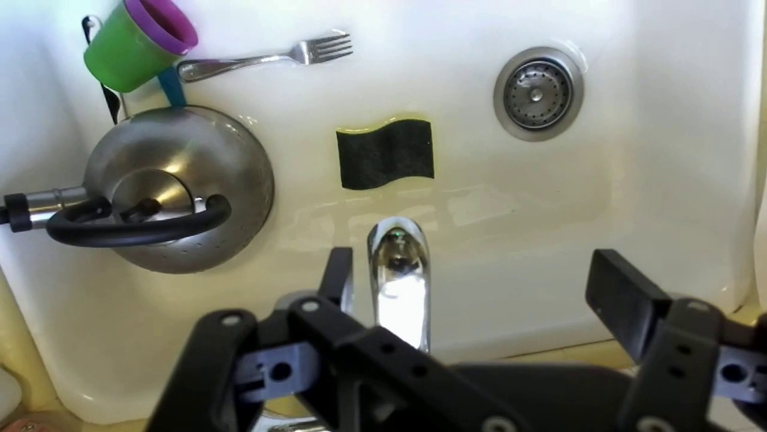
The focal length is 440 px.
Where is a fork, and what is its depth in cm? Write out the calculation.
Pixel: (320, 50)
Edges: (179, 74), (351, 45)
Apparent size = √((351 − 179)² + (74 − 45)²) = 174 px
Real size ≈ 20.7 cm
Distance from the camera = focal length × real size ÷ apparent size = 440 × 20.7 ÷ 174 = 52.3 cm
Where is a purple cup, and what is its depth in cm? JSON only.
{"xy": [174, 29], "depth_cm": 49.6}
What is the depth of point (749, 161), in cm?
40.4
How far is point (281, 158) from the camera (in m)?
0.55
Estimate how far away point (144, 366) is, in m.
0.52
